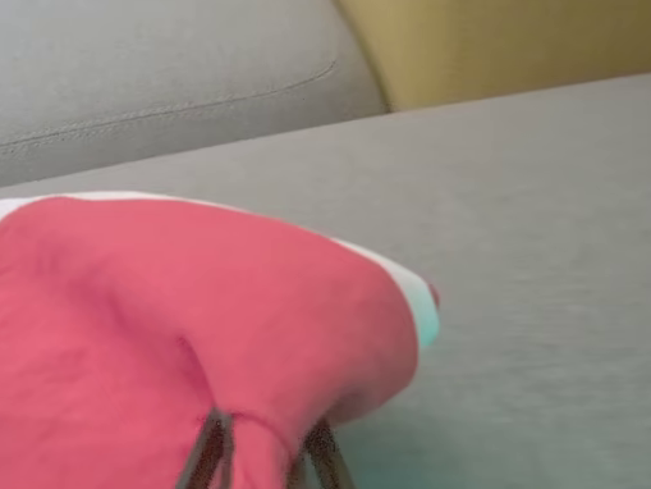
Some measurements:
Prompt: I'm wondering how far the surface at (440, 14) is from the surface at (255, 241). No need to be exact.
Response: 388 mm

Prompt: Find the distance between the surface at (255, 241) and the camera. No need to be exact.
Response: 121 mm

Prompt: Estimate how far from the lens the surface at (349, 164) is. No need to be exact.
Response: 290 mm

